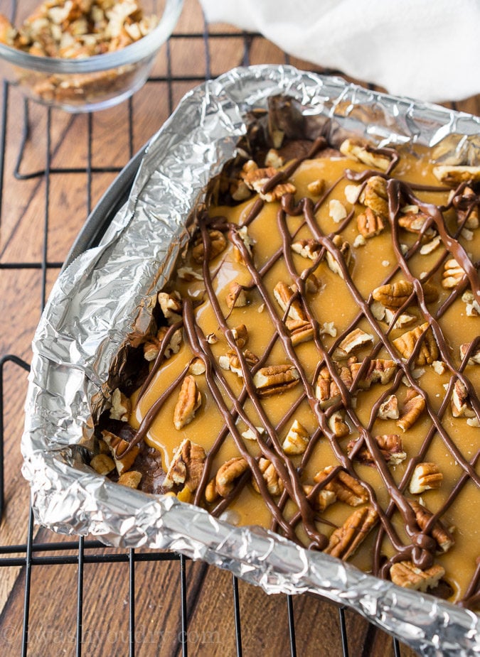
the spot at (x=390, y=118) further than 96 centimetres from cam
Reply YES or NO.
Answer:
NO.
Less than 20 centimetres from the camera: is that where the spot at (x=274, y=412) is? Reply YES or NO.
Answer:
NO.
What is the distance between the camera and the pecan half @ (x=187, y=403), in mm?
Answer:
Looks like 470 millimetres.
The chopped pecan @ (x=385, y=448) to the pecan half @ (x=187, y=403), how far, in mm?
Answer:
~82 millimetres
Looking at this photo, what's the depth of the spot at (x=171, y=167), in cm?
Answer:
It's about 52.9 centimetres away.
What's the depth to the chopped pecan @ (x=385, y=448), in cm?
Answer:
46.2 centimetres.
